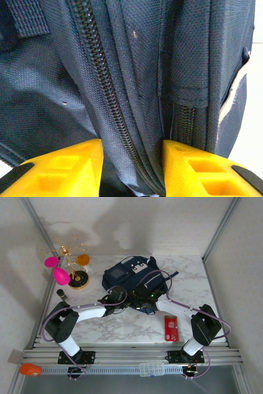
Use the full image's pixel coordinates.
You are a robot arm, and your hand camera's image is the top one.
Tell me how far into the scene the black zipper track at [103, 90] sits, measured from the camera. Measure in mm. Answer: 71 mm
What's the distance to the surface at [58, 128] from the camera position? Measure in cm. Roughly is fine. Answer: 11 cm
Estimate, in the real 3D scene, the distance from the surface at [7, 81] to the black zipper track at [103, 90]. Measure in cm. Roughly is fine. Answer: 5 cm
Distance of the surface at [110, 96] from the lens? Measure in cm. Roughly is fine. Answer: 7 cm
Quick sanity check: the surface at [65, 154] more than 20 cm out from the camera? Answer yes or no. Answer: no
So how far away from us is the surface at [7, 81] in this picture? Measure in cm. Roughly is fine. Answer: 8 cm
